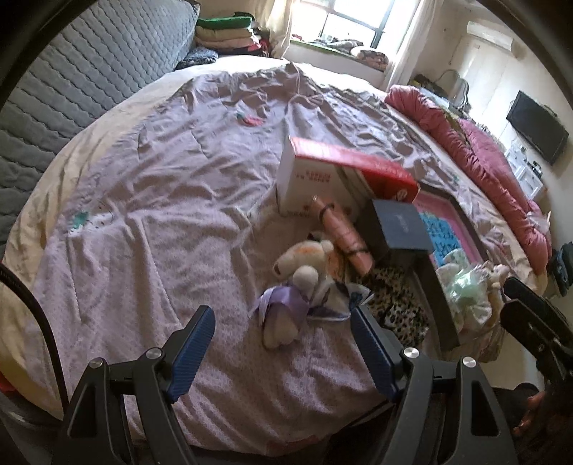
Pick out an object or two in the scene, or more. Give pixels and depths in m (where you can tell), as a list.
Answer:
- red-and-white box (322, 171): 0.227 m
- purple bow (290, 299): 0.156 m
- red quilt (482, 153)
- grey quilted headboard (90, 71)
- dark blue box (400, 225): 0.226 m

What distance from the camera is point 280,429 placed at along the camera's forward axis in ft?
0.465

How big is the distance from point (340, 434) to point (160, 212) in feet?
1.053

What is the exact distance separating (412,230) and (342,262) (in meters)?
0.101

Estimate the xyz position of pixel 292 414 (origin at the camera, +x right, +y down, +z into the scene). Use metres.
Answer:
(0.006, 0.137, 0.146)

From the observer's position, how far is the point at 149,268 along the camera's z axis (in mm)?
180

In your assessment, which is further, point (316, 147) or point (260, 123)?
point (260, 123)

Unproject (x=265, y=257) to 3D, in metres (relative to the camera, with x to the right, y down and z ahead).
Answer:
(-0.019, 0.007, 0.225)

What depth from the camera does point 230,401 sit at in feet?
0.461

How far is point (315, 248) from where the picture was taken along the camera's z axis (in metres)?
0.188

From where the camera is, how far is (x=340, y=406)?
0.156m

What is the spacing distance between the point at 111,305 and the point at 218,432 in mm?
145

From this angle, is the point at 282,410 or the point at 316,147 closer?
the point at 282,410

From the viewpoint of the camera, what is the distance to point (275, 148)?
37.2cm

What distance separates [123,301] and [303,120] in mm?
498

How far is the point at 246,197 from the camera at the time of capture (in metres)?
0.272

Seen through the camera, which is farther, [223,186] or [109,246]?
[223,186]

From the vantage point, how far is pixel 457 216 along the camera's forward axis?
0.379 meters
